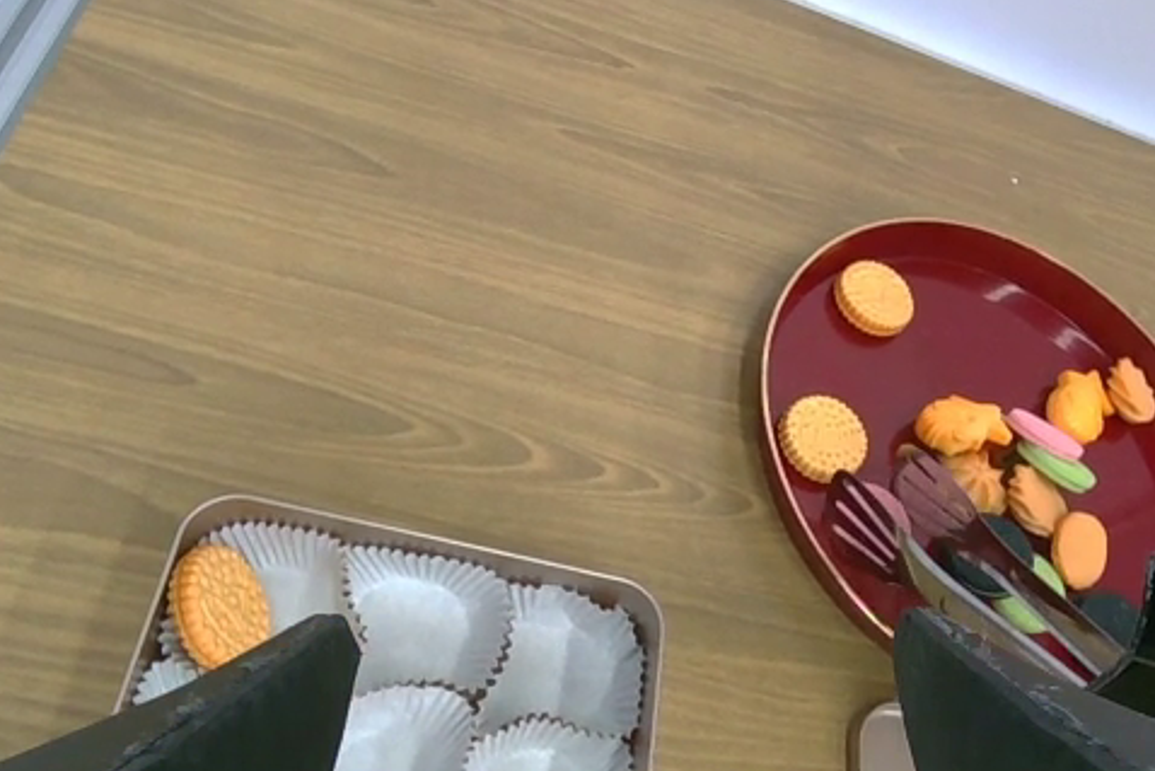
Q: For the plain orange cookie seen at [873, 298] to be kept by the crop, which half of the frame should be trimmed off, left or right?
A: left
Q: Pulling the pink cookie seen at [1028, 426] to centre it in the picture: is the trailing edge its left or right side?
A: right
